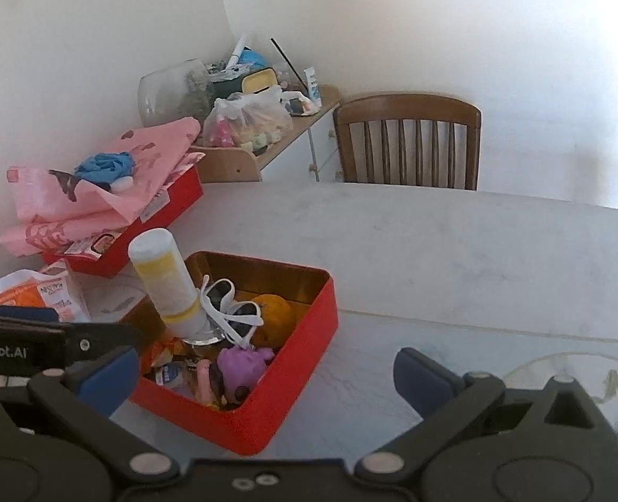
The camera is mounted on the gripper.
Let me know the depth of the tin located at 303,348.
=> The depth is 33.4 cm.
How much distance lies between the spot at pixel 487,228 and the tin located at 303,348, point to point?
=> About 33.1 cm.
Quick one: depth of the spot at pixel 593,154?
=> Depth: 98.9 cm.
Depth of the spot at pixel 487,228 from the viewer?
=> Approximately 51.1 cm.
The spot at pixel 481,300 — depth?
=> 40.3 cm from the camera.
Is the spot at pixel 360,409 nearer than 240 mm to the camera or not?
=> No.
